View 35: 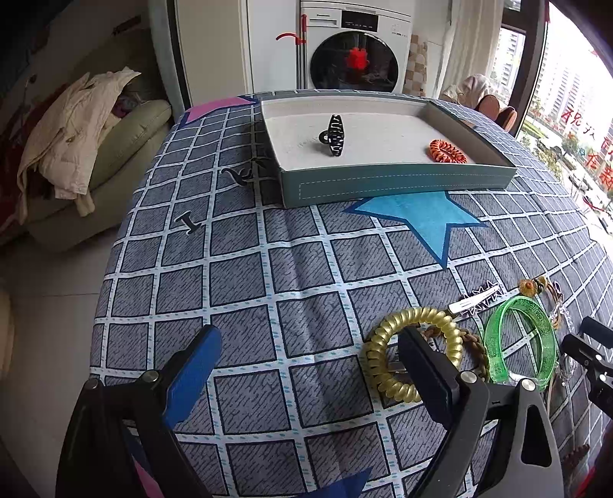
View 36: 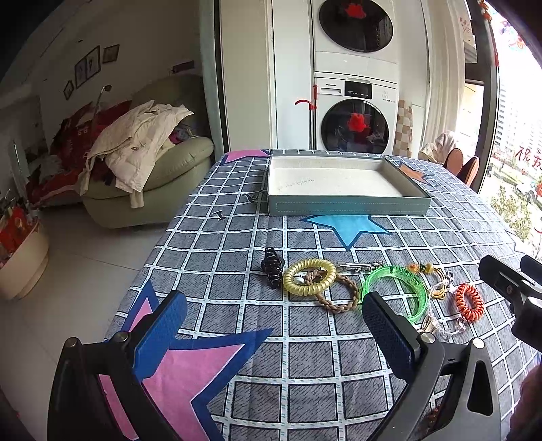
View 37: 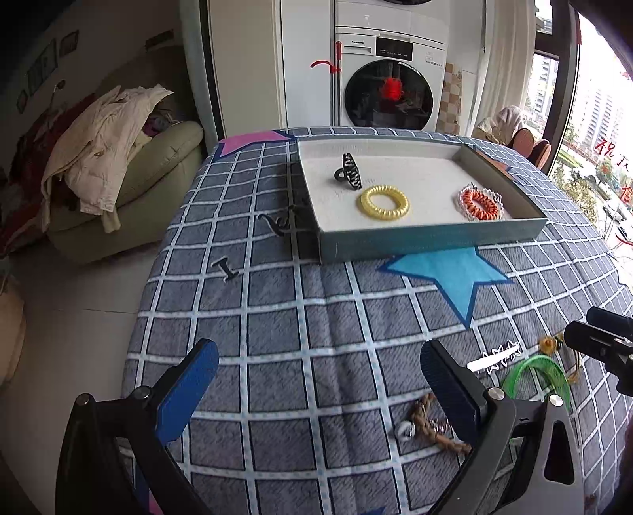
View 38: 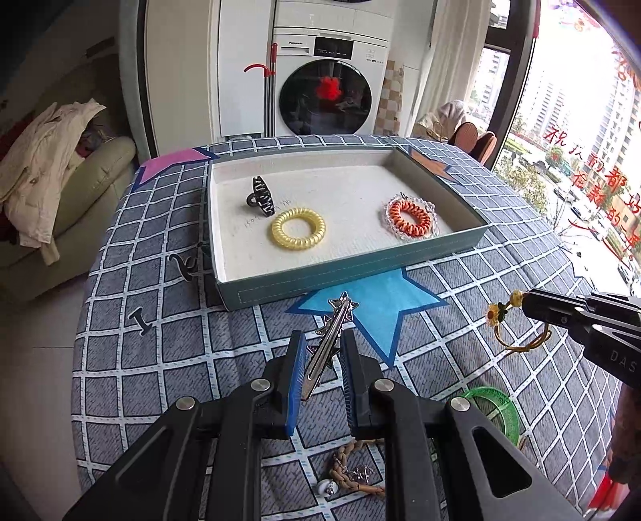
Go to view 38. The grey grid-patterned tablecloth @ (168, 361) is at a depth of 14.8 cm.
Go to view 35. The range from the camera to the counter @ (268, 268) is 15.0 cm.
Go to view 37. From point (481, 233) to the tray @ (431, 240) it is 6.1 cm.
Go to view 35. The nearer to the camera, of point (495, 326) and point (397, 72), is point (495, 326).
